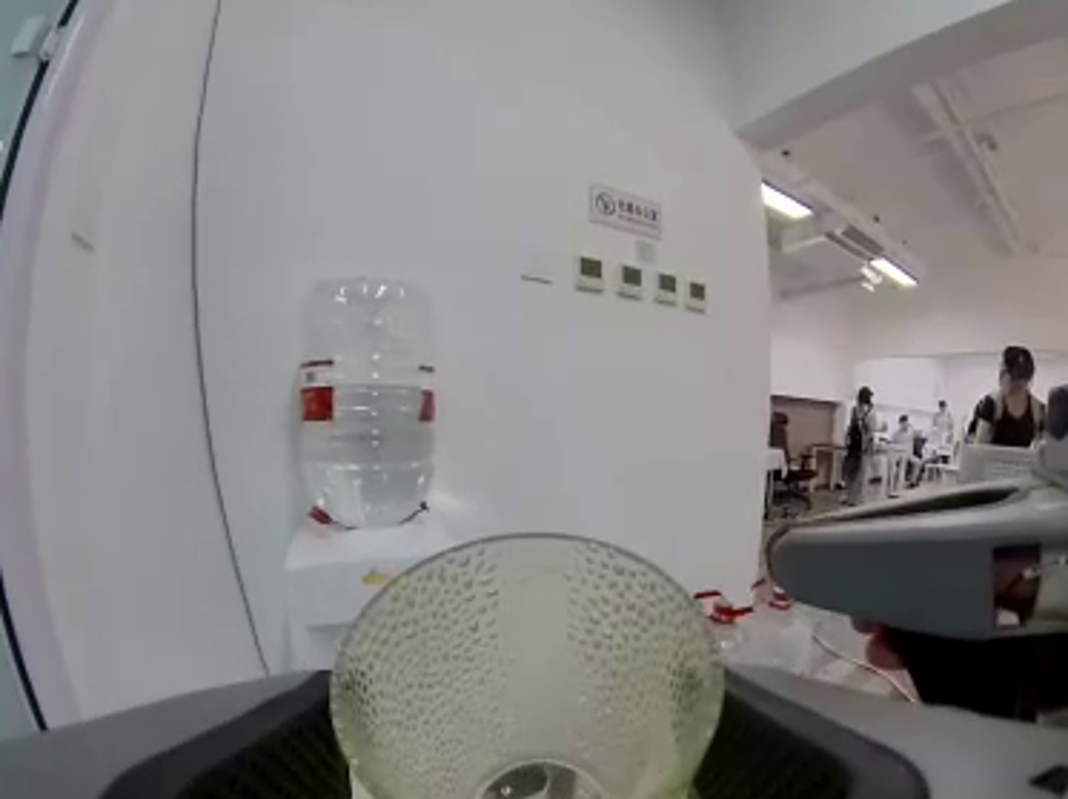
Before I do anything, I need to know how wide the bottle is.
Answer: About 0.229 m
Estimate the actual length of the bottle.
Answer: About 0.434 m
